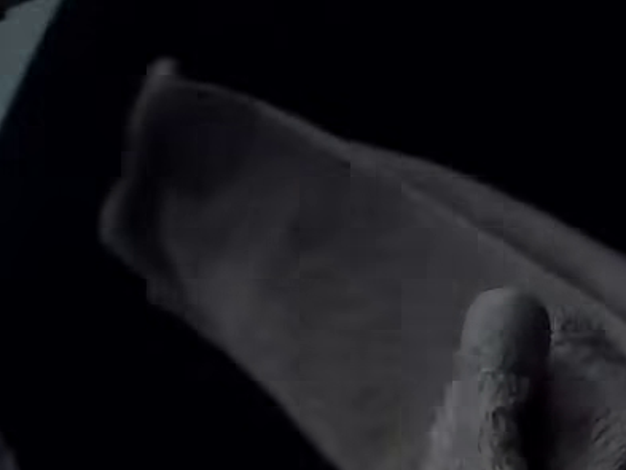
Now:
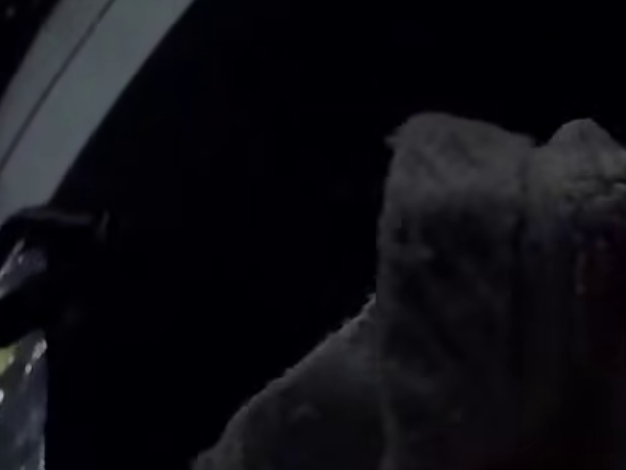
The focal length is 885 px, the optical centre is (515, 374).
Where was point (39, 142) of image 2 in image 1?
out of view
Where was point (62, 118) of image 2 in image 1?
out of view
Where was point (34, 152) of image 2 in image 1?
out of view
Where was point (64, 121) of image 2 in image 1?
out of view
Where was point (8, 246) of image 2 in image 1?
out of view
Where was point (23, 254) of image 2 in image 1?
out of view
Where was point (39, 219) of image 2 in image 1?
out of view
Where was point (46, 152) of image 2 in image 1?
out of view
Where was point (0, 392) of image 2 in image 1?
out of view
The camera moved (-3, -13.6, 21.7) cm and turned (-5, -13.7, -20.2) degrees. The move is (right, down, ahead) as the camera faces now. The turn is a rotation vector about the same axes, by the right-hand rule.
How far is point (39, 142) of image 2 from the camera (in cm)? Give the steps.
Match in image 1: out of view, so can't triangulate
Estimated depth ≈ 44.9 cm
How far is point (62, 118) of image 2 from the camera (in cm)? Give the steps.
Match in image 1: out of view, so can't triangulate
Estimated depth ≈ 42.9 cm
